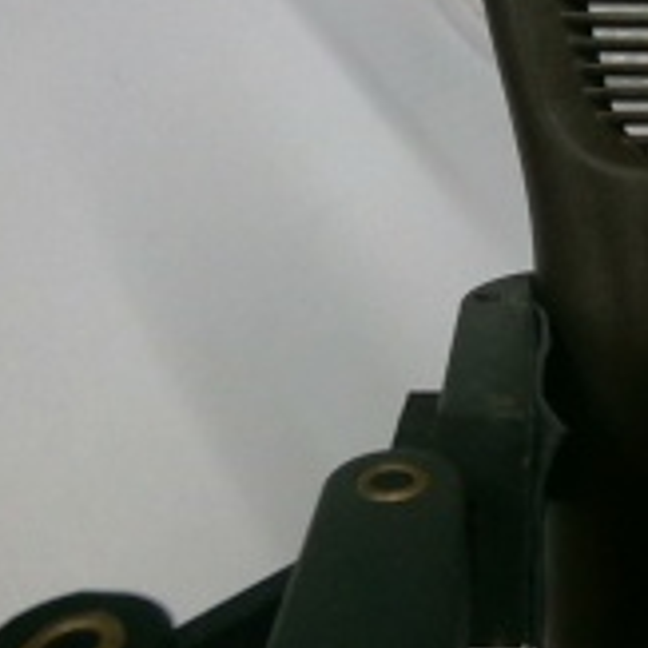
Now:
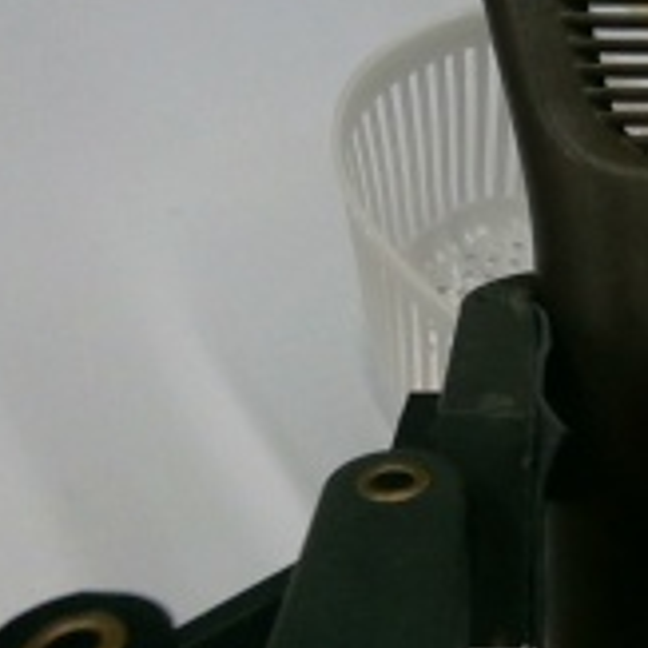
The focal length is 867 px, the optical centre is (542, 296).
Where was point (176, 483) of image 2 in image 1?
[225, 68]
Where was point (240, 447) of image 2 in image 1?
[289, 37]
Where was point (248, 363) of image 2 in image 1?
out of view
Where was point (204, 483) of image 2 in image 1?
[254, 68]
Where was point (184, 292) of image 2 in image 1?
out of view
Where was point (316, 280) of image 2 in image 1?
out of view
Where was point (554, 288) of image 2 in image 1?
on the gripper
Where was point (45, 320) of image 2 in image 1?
out of view
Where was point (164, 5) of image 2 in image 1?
out of view
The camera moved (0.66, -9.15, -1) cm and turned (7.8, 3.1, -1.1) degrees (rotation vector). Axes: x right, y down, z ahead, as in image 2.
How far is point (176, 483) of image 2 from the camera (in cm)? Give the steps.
In image 1: (225, 68)
Lens distortion: small
Without the rotation = (225, 68) rotated by (-7.8, -3.1, 1.1) degrees = (183, 181)
Shift in y = 181 - 483 = -302 px
Pixels from centre = 181 - 296 = -115 px
Depth = (focal length * move down - pixels from centre * move ahead) / shift = (867 * (-9.15) - (-115) * (-1)) / (-302) = (-7933.05 - 115) / (-302) = -8048.05 / (-302) = 26.6 cm
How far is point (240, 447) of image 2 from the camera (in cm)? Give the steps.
In image 1: (289, 37)
Lens distortion: small
Without the rotation = (289, 37) rotated by (-7.8, -3.1, 1.1) degrees = (250, 153)
Shift in y = 153 - 447 = -294 px
Pixels from centre = 153 - 296 = -143 px
Depth = (focal length * move down - pixels from centre * move ahead) / shift = (867 * (-9.15) - (-143) * (-1)) / (-294) = (-7933.05 - 143) / (-294) = -8076.05 / (-294) = 27.5 cm
